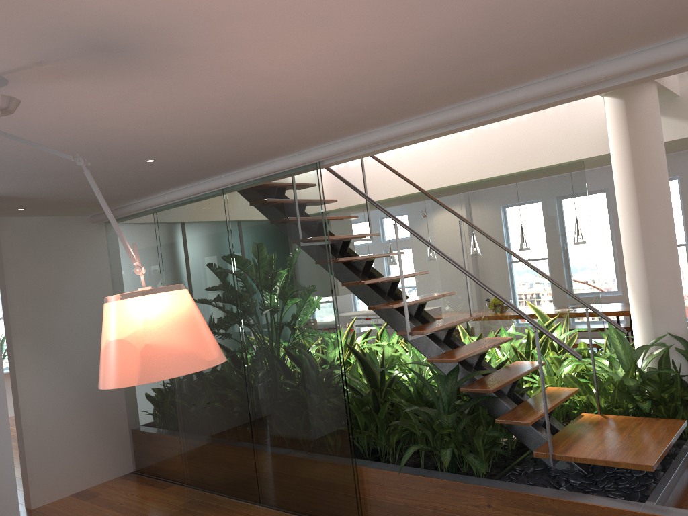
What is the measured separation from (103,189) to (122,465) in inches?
106

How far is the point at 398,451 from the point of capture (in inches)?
149

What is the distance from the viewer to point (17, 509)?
3.71 metres

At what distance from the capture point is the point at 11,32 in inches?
61.7

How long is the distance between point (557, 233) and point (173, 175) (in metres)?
3.29

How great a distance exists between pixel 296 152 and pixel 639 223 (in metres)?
2.28

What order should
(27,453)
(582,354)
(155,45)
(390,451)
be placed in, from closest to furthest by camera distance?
(155,45) < (390,451) < (582,354) < (27,453)

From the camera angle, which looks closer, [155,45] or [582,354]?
[155,45]

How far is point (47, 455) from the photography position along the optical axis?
4.87 metres

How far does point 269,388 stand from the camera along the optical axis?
410 cm

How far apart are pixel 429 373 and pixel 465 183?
1.87m

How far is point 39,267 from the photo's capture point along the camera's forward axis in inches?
196

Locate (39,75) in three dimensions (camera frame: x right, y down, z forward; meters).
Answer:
(-0.96, -0.58, 1.89)

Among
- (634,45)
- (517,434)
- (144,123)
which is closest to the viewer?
(634,45)

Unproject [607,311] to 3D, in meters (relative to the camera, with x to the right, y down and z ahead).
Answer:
(3.15, 0.64, 7.13)

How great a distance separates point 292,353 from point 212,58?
7.80 feet

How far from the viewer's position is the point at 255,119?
2732 millimetres

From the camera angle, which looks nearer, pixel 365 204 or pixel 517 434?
pixel 517 434

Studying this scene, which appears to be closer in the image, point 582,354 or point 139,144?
point 139,144

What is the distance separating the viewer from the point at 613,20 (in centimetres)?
202

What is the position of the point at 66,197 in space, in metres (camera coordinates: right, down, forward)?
(-1.97, -0.43, 4.24)

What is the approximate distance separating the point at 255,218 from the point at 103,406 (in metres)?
2.51

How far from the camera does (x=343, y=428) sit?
3.68 meters
